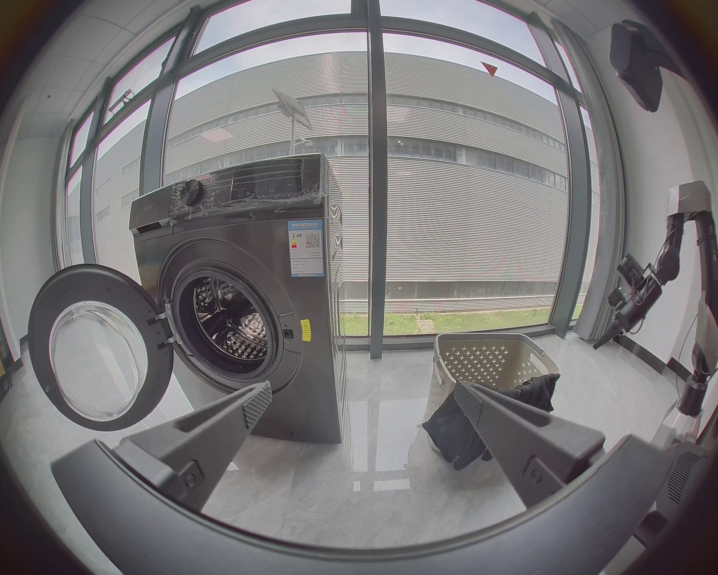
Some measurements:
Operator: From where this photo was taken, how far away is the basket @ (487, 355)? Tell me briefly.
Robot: 62.1 centimeters or so.
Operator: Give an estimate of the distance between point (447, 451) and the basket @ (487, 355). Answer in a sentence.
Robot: That's roughly 38.6 centimeters.
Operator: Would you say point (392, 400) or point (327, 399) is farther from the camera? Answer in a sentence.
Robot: The farther one is point (392, 400).
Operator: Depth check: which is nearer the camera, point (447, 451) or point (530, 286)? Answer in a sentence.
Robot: It looks like point (447, 451) is nearer.
